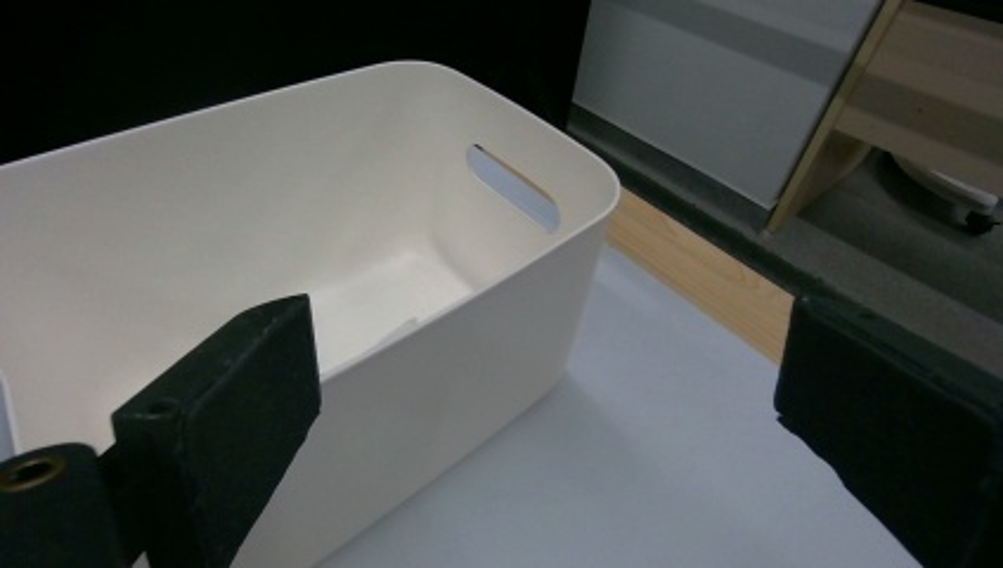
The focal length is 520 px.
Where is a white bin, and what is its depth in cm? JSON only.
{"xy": [301, 190], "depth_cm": 31.8}
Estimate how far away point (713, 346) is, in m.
0.355
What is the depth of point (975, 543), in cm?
6.0
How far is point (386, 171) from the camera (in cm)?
34.6
